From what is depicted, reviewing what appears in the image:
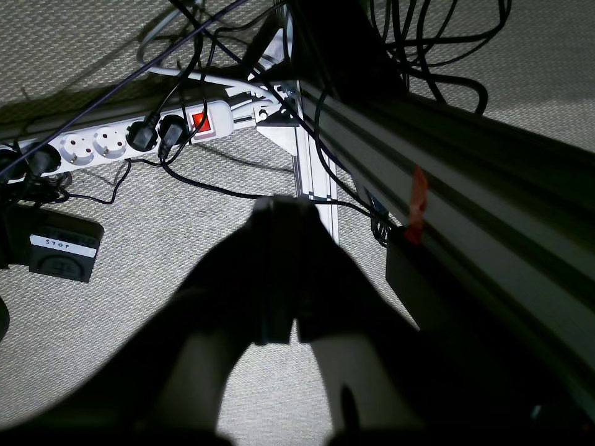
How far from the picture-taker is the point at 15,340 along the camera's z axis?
61.6 cm

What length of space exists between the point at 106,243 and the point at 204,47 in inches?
13.66

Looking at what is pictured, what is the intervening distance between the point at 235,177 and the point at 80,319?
0.412m

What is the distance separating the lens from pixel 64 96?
0.450m

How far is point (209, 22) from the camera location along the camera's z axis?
419mm

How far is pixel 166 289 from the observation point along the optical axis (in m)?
0.618

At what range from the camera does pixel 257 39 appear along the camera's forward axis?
43.7 centimetres

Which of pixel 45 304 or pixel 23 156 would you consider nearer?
pixel 23 156

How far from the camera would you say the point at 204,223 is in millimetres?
566

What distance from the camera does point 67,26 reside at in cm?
41.4

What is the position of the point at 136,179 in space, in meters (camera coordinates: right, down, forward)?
(-0.246, -0.066, 0.501)

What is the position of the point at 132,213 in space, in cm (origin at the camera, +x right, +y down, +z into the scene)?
(-26.5, -1.6, 52.8)

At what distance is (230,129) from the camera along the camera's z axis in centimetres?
45.2

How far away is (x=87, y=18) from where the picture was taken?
1.358ft

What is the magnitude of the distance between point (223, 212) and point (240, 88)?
0.208 metres

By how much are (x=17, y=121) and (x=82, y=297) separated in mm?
317

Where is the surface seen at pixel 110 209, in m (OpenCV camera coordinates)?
(-0.297, -0.022, 0.517)

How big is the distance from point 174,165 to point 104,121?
0.115 meters

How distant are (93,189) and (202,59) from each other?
0.838 feet
